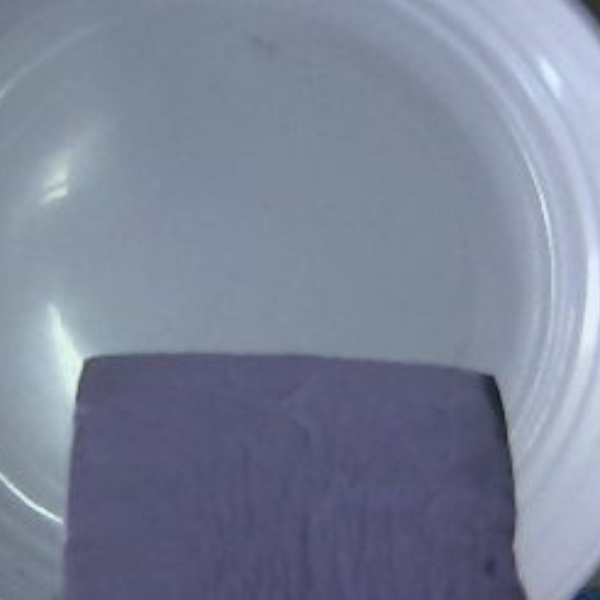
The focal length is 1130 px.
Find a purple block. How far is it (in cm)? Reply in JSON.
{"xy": [291, 564], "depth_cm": 12.6}
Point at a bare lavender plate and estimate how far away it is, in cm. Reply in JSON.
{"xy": [206, 171], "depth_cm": 24.9}
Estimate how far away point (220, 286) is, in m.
0.257
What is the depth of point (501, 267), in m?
0.254
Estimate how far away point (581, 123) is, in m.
0.235
